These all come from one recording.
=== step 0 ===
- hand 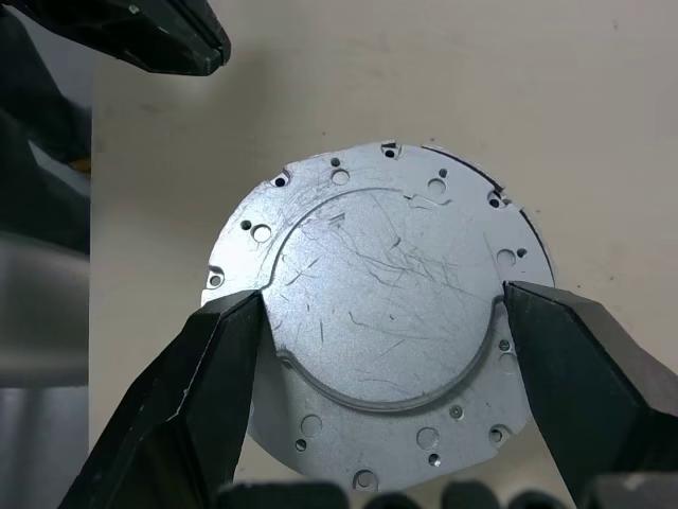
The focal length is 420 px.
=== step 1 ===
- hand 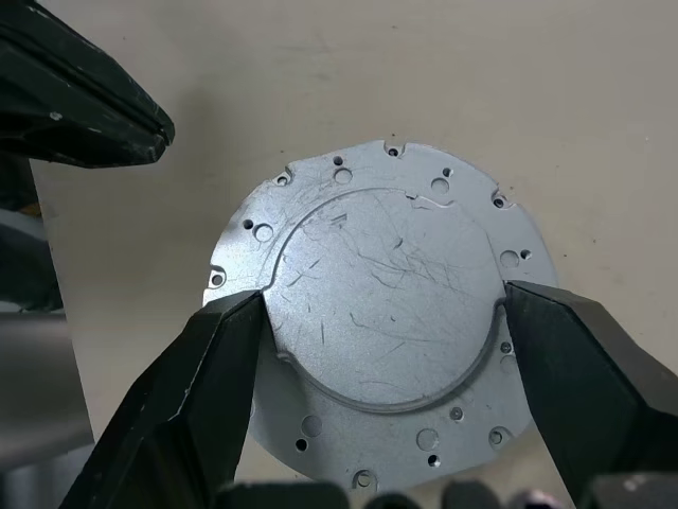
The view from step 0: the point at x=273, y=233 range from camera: 4.1 inches
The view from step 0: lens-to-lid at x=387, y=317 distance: 3.8 inches
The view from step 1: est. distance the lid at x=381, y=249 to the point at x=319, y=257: 0.6 inches
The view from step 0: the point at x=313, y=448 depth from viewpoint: 3.6 inches
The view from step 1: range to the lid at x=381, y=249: 4.0 inches
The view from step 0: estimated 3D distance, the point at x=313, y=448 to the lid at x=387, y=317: 1.3 inches
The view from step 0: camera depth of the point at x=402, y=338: 3.7 inches
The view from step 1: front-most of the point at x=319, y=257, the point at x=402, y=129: the point at x=319, y=257
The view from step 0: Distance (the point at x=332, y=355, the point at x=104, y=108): 6.1 inches
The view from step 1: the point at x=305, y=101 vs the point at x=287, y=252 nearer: the point at x=287, y=252
